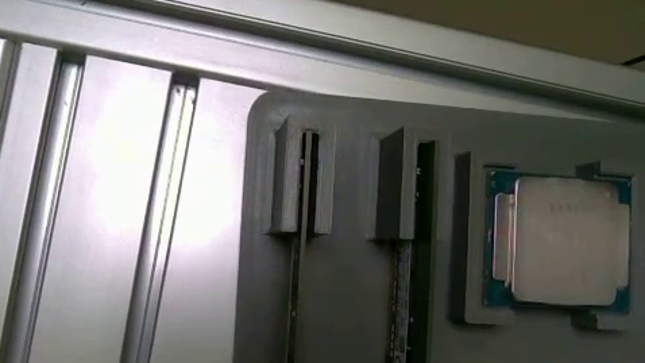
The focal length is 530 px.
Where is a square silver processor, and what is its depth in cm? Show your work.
Position in the image: (563, 227)
Edges: (561, 178), (561, 304)
Apparent span = 304 - 178 = 126 px
Physical span ≈ 4.2 cm
Depth = focal length × physical span / apparent span = 530 × 4.2 / 126 = 17.7 cm
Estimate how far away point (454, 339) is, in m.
0.183
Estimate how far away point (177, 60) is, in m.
0.186
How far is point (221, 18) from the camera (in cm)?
18.9
